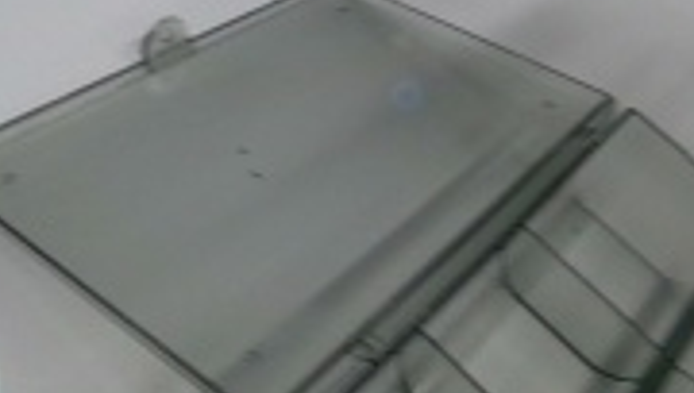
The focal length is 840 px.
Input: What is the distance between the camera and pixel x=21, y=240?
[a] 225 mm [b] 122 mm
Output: a
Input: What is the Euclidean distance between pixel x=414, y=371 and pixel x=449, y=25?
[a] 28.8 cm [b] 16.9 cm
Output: b
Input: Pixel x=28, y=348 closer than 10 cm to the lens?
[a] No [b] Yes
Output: a
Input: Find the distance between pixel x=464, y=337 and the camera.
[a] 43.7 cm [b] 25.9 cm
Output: b
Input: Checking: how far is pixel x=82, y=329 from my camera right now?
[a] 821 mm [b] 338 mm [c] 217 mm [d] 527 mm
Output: c
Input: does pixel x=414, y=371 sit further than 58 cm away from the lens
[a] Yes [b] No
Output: b
